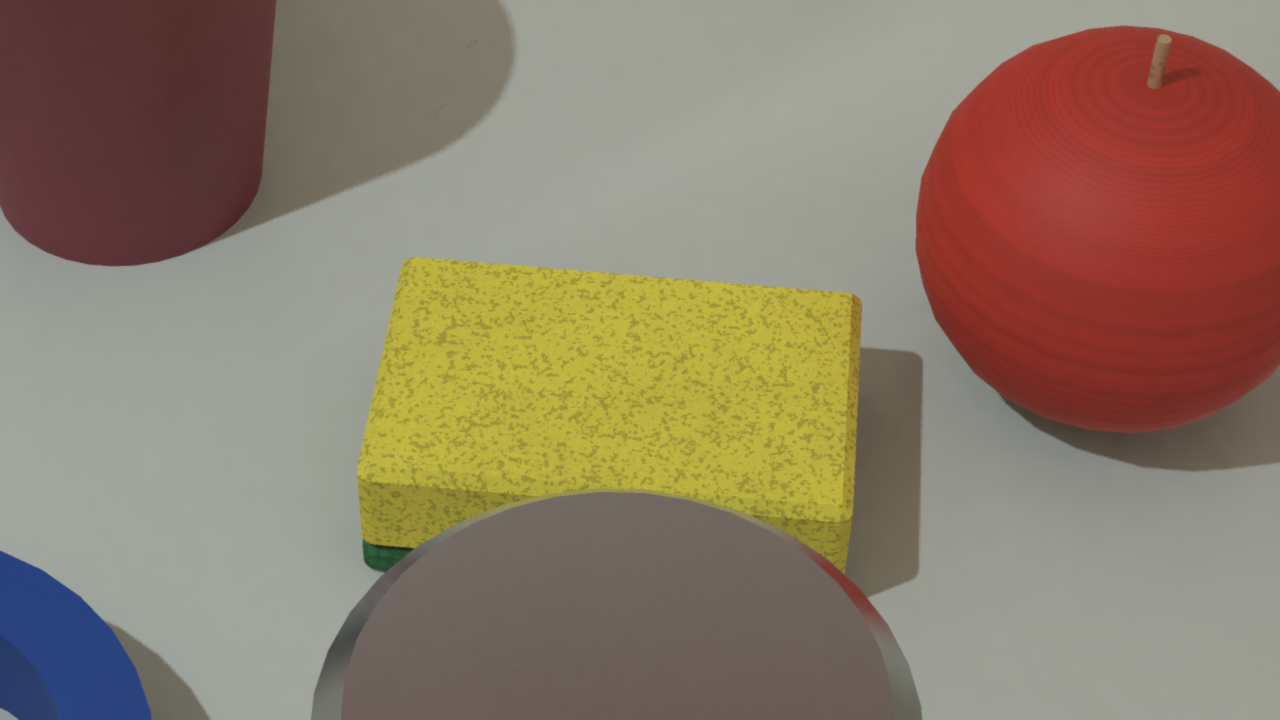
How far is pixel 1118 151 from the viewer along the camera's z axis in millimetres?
446

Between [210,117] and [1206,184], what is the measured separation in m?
0.185

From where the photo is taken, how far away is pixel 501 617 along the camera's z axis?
1.044 feet

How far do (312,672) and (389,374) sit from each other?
0.054 meters

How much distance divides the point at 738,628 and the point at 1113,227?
15.3 cm

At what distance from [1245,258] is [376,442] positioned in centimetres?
15.3

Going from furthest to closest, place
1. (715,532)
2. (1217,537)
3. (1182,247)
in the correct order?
(1217,537), (1182,247), (715,532)

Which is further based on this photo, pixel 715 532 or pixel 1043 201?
pixel 1043 201

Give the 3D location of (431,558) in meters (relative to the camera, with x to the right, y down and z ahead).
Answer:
(-0.026, 0.025, 0.324)

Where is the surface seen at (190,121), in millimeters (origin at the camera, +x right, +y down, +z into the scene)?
(-85, -45, 489)

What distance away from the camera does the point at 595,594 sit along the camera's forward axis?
12.65 inches

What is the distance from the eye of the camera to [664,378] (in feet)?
1.513

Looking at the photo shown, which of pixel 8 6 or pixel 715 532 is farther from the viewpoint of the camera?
pixel 8 6

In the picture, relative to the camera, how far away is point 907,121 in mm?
552

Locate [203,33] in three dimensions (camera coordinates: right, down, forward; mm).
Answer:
(-80, -59, 473)

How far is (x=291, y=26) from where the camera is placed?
56.8 centimetres

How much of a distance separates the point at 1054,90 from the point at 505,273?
0.344ft

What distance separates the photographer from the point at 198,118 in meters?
0.490

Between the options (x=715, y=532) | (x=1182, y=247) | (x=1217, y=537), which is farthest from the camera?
(x=1217, y=537)

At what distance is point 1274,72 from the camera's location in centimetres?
56.6

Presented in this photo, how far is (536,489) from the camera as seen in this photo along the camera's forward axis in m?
0.444

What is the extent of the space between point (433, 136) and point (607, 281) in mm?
83
